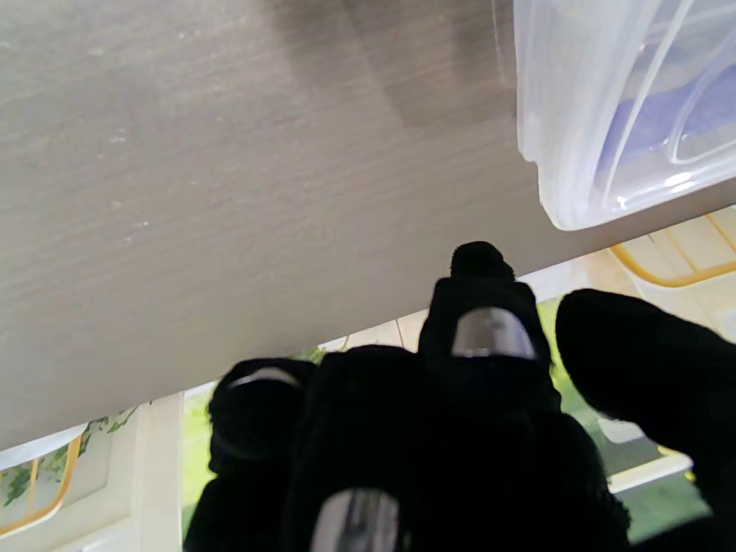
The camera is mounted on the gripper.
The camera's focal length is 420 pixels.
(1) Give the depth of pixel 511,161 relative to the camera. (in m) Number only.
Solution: 0.24
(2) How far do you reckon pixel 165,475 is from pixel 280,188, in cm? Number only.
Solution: 43
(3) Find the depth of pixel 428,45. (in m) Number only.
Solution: 0.16
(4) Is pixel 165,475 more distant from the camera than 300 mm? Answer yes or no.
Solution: Yes.
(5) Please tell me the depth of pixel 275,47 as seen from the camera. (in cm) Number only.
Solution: 15
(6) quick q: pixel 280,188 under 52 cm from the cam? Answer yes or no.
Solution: Yes.
